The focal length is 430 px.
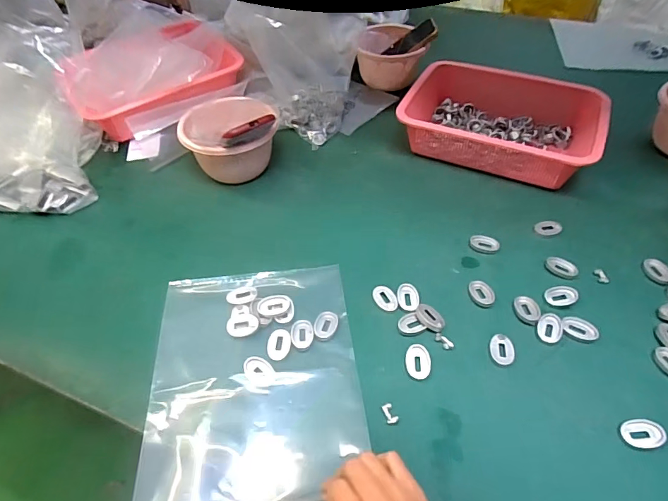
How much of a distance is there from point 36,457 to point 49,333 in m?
0.769

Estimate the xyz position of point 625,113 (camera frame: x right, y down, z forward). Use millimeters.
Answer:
(534, -250, 784)

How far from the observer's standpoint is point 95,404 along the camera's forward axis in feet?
1.501

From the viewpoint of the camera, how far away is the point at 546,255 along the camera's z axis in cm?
58.8

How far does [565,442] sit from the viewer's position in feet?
1.368

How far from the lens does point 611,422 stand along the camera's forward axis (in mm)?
428

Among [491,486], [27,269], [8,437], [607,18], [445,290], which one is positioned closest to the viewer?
[491,486]

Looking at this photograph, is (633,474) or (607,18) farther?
(607,18)

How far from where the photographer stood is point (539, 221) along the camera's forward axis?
0.631m

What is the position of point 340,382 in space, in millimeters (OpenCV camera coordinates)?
(7, 141, 456)

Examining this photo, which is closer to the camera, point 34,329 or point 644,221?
point 34,329

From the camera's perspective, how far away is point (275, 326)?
20.00 inches

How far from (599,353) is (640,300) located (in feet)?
0.376

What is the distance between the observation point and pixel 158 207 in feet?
2.170

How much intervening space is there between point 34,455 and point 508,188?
48.73 inches

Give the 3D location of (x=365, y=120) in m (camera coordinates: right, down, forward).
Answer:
(0.060, -0.248, 0.817)

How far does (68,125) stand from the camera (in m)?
0.643

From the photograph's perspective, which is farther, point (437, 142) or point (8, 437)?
point (8, 437)

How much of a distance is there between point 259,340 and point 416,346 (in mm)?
180

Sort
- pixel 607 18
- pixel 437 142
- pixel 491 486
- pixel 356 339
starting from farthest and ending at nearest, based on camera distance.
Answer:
1. pixel 607 18
2. pixel 437 142
3. pixel 356 339
4. pixel 491 486

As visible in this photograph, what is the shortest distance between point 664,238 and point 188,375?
0.663 metres

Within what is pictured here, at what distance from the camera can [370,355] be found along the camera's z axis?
1.560ft

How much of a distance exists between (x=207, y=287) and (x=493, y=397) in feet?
1.175
